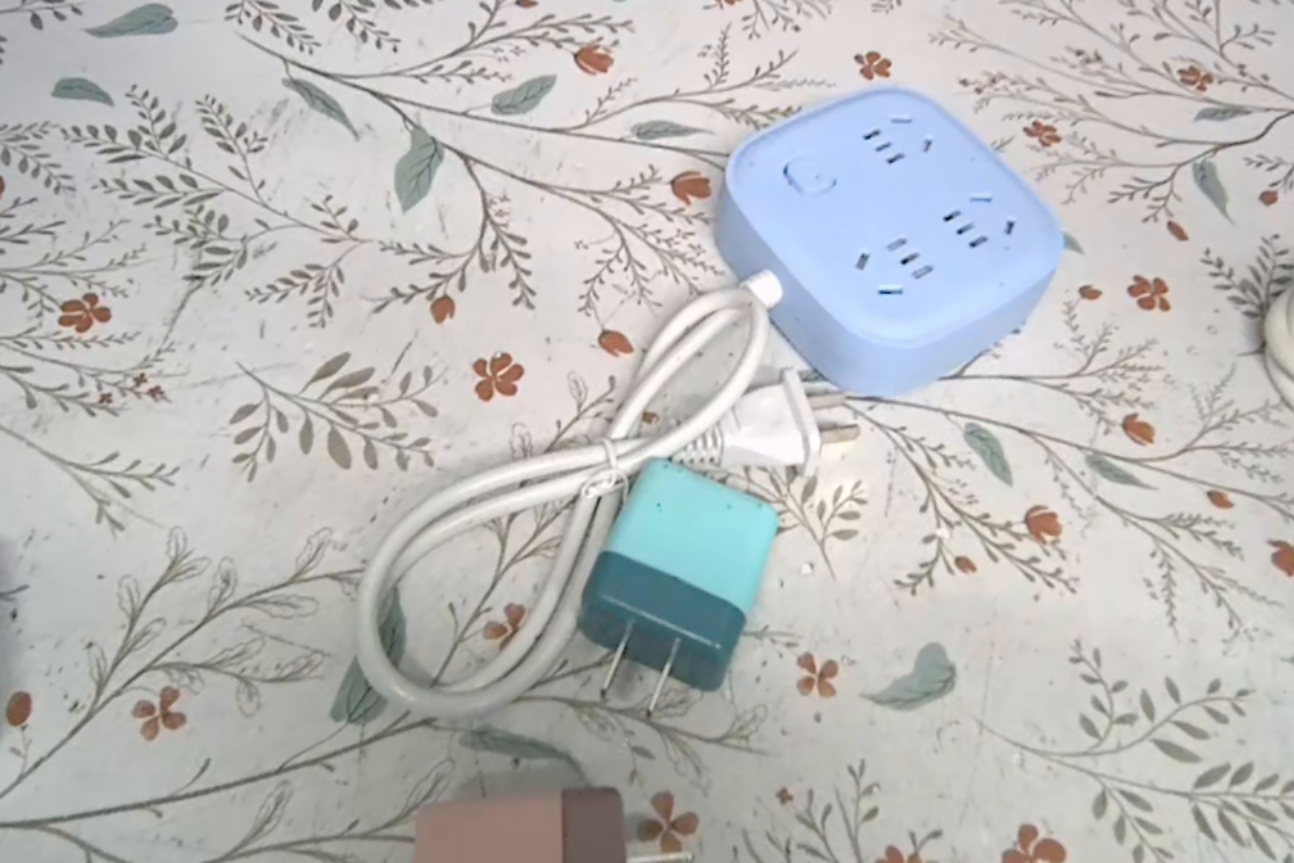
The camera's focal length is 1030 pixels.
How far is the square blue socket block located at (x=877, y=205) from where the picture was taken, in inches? Around 13.5 in.
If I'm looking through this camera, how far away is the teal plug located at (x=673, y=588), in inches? Depth: 10.3 in.
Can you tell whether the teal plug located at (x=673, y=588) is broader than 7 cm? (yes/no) no
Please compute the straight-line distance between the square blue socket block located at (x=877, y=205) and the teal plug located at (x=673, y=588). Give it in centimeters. Around 14.6 cm.
